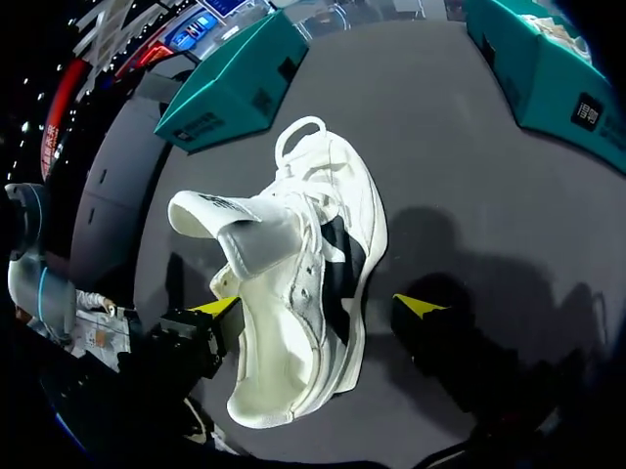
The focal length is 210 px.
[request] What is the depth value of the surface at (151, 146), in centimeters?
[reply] about 167.3 cm
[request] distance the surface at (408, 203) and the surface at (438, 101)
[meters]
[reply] about 0.159 m
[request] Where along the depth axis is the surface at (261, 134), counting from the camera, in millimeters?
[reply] about 352 mm
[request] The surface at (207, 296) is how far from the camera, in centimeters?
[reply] about 31.4 cm
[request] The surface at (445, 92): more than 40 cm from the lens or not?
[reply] nope
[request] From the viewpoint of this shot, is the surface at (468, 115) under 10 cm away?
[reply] nope
